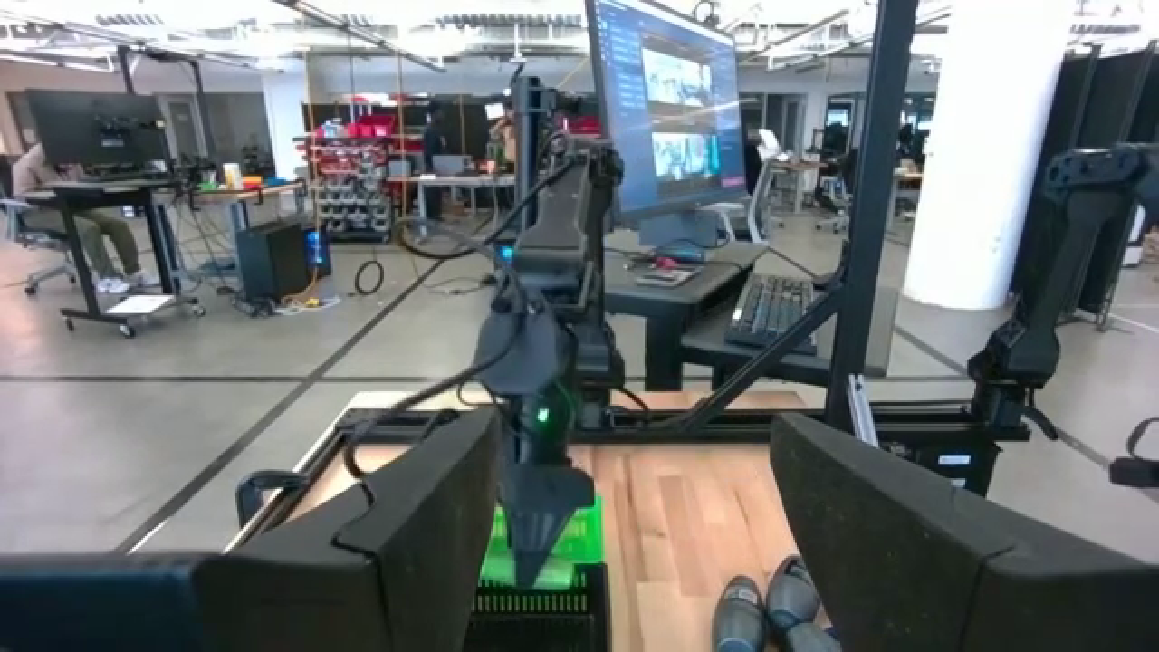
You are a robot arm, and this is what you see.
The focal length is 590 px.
Q: Give me the width of the monitor at pixel (98,127), please.
A: 42 centimetres
Q: From this vantage point, how far off is the monitor at pixel (98,127)?
A: 342 centimetres
